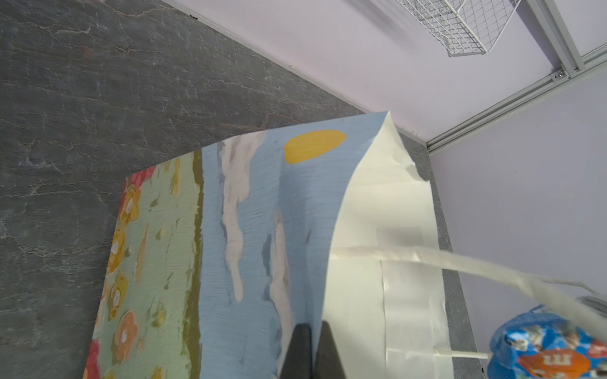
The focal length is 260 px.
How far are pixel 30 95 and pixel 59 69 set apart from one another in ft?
0.152

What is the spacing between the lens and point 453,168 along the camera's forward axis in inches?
33.46

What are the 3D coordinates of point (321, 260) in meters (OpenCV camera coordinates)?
(0.006, 0.024, 0.092)

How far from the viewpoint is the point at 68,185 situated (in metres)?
0.291

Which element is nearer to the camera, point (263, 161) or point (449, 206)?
point (263, 161)

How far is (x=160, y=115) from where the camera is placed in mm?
378

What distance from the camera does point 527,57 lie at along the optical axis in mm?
630

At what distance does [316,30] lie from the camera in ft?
1.776

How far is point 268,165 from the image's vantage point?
131mm

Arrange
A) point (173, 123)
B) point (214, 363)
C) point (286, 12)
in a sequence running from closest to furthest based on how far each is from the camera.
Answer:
point (214, 363)
point (173, 123)
point (286, 12)

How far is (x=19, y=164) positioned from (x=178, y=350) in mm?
286

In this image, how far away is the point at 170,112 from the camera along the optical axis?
388 millimetres

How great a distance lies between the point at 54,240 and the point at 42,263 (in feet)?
0.073

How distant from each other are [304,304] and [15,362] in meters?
0.304

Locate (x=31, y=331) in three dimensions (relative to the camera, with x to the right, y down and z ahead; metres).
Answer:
(-0.249, 0.121, 0.240)

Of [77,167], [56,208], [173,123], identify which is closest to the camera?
[56,208]

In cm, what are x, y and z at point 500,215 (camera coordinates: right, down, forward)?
(56.1, 7.0, 72.8)

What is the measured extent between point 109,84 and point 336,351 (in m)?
0.422

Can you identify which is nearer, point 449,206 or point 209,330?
point 209,330

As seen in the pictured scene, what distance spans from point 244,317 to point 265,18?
0.543m

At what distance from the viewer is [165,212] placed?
0.188 meters

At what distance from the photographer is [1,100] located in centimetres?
28.2

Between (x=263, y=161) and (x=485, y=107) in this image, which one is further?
(x=485, y=107)
